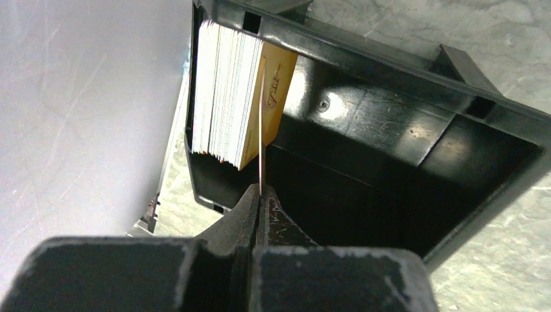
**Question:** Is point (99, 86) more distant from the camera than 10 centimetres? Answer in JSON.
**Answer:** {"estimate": true}

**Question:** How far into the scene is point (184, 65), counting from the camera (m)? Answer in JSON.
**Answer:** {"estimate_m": 0.27}

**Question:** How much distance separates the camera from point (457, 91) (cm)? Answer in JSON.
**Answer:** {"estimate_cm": 9}

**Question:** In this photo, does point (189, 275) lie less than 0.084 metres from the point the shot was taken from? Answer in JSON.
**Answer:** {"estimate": true}

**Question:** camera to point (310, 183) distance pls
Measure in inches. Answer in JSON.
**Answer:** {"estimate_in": 8}

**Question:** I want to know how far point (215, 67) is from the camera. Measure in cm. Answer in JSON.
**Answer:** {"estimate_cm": 14}

